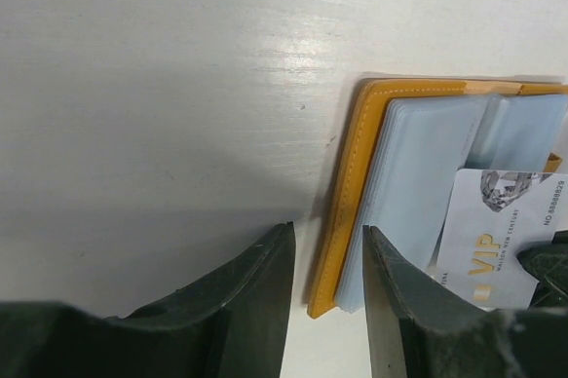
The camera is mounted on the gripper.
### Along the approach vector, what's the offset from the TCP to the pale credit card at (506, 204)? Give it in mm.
37 millimeters.

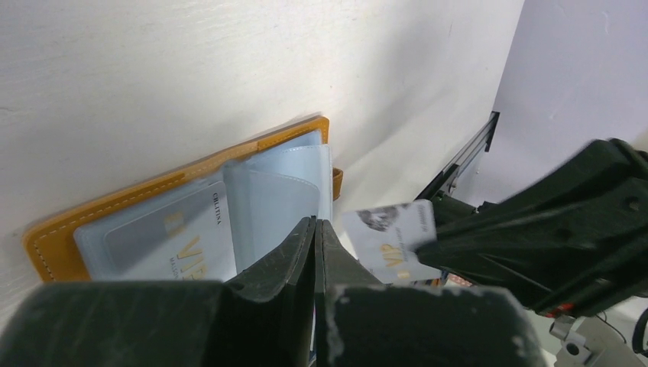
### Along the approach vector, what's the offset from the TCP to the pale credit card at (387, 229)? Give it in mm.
26 millimeters.

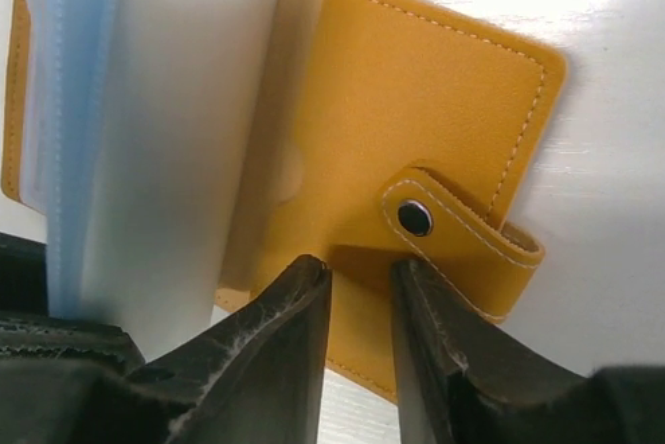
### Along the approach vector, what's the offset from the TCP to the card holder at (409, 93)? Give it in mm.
27 millimeters.

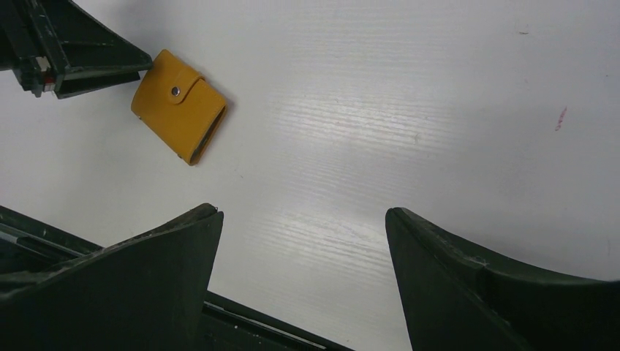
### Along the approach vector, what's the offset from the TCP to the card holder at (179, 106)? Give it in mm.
175 millimeters.

